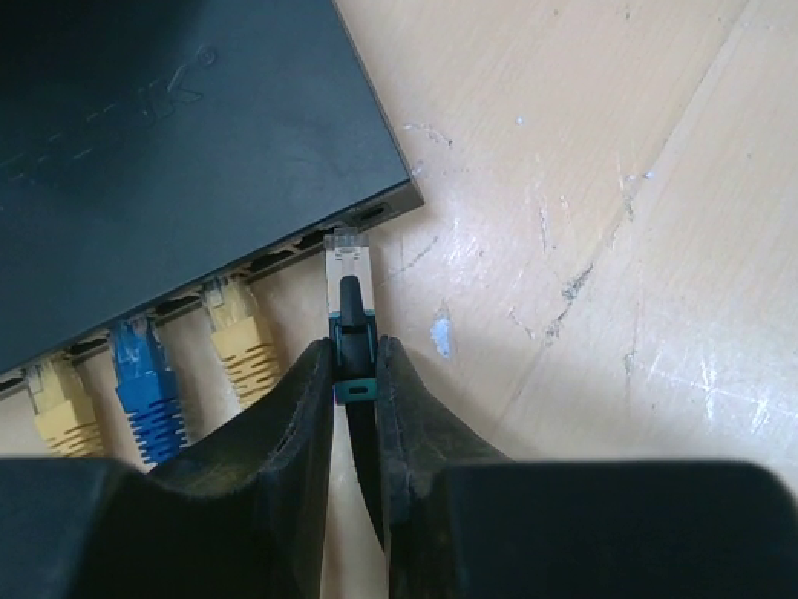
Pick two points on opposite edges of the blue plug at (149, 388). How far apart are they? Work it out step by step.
Actual span ~ 1.5 cm
Edges: (120, 400), (175, 378)
Span in the image = sqrt((175 - 120)**2 + (400 - 378)**2) = 59 px
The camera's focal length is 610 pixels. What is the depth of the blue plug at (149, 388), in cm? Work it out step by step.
Distance = focal length * actual span / span in the image = 610 * 1.5 / 59 = 15.5 cm
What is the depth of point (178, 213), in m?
0.153
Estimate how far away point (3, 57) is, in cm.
17.0
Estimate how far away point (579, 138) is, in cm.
15.8
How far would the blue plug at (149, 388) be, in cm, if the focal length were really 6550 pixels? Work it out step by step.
Distance = focal length * actual span / span in the image = 6550 * 1.5 / 59 = 166.5 cm
